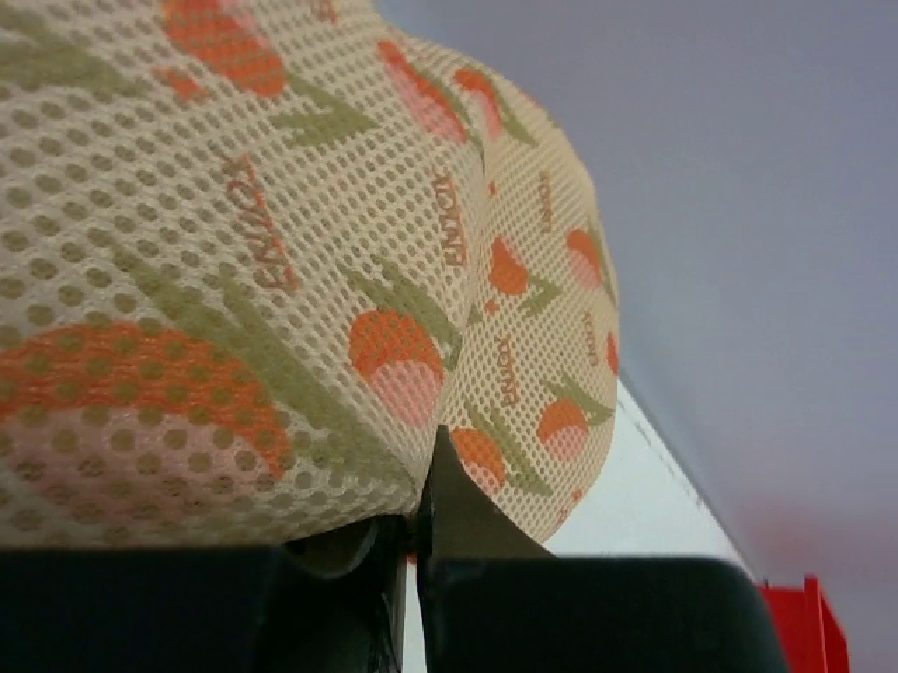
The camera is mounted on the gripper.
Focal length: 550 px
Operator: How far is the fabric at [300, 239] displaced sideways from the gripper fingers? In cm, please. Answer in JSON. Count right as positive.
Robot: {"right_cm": -1.7}
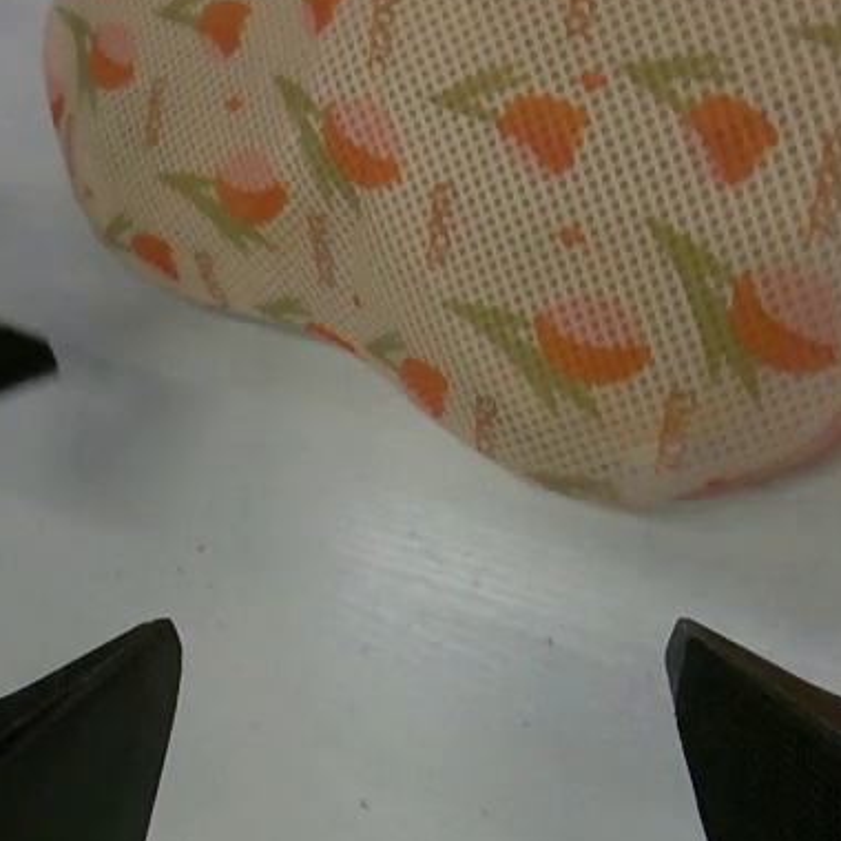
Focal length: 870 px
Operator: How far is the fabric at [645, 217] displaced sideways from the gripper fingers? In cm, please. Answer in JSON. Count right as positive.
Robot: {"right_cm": 5.4}
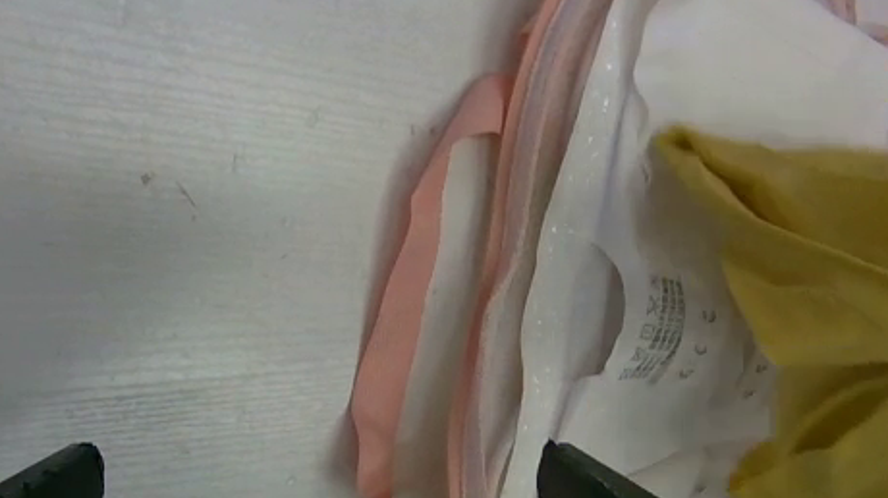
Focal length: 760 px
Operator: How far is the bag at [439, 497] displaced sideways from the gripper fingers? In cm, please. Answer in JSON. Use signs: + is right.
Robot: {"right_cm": 3.2}
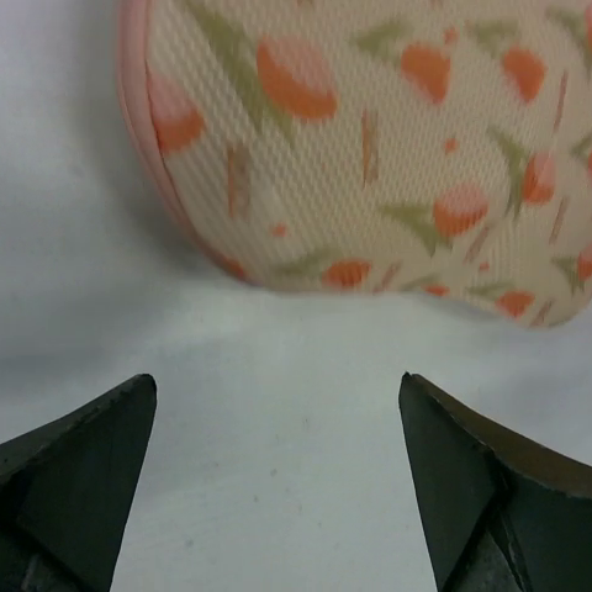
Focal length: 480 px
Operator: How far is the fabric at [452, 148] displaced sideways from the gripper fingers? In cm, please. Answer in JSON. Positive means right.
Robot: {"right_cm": 6.1}
